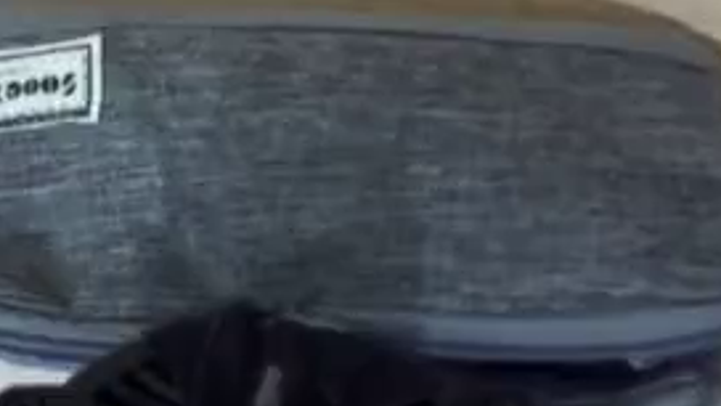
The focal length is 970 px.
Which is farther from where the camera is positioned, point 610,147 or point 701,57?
point 701,57

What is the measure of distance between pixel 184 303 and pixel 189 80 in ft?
0.164

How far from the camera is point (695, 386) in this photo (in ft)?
0.674

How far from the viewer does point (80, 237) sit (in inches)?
8.01

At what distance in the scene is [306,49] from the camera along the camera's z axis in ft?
0.724

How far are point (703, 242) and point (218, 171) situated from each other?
9.9cm

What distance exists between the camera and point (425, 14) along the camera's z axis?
25.2cm

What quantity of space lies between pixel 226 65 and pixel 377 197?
4.8cm

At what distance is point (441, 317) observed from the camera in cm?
20.7

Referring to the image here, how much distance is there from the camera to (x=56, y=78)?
221 millimetres

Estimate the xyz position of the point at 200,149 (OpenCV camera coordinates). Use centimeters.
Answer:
(-3.5, -1.1, 20.9)

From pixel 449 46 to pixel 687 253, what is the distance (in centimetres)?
6.8

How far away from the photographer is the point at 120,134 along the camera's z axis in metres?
0.212

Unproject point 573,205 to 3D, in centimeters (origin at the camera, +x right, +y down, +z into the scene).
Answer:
(4.2, 0.1, 20.1)

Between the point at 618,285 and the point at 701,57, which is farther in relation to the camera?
the point at 701,57

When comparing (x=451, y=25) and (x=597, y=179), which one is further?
(x=451, y=25)

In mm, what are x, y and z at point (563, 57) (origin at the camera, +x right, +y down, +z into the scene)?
(44, -32, 224)

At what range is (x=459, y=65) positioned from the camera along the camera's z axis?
0.220 metres

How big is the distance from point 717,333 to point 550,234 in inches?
1.44

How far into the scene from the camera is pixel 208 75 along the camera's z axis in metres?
0.217
